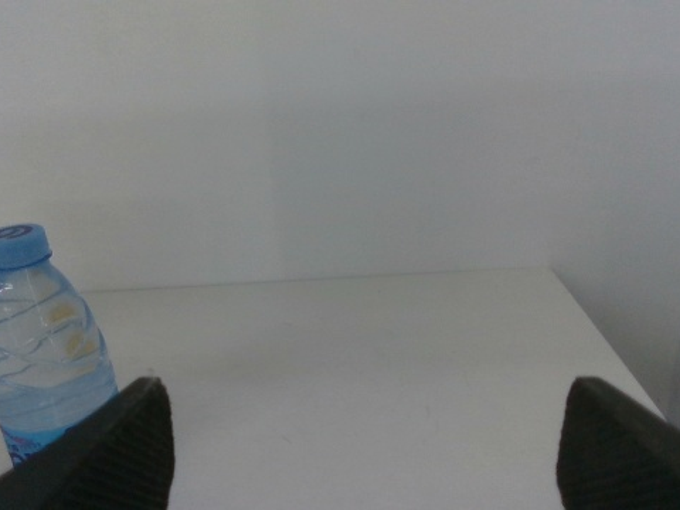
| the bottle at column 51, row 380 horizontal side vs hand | left |
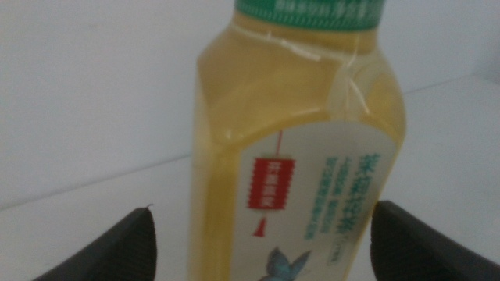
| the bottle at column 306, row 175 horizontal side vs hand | right |
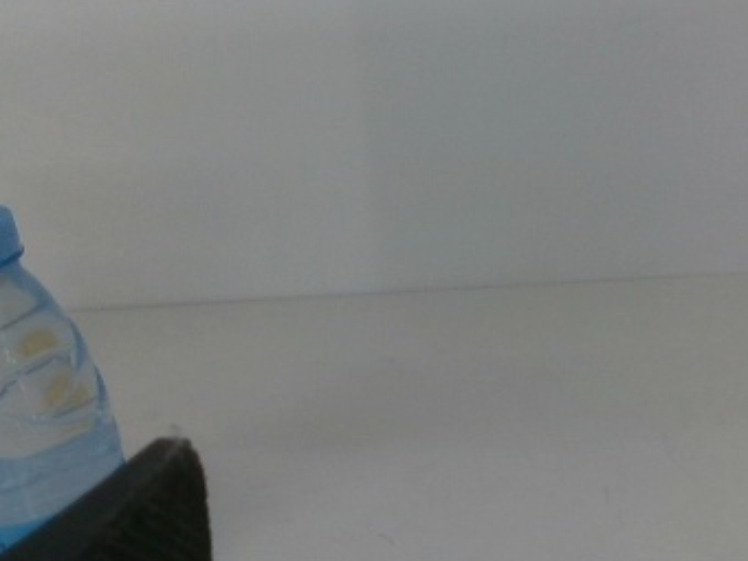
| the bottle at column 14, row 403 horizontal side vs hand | left |
